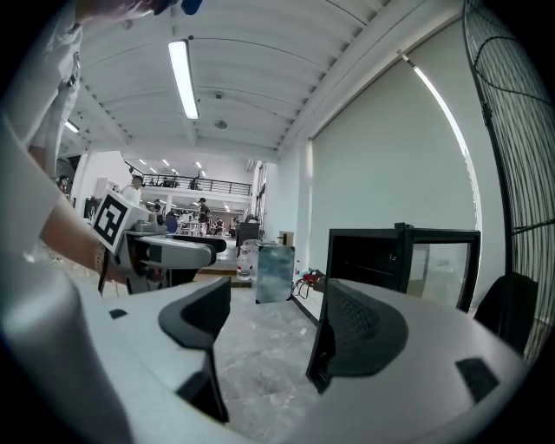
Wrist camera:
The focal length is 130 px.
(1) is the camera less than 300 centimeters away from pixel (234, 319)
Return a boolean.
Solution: True
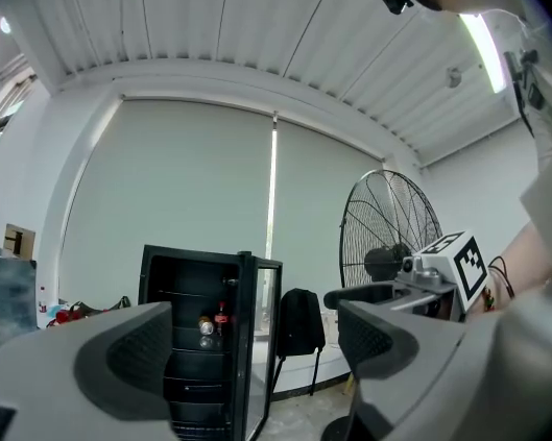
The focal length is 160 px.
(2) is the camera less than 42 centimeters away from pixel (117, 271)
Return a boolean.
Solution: False
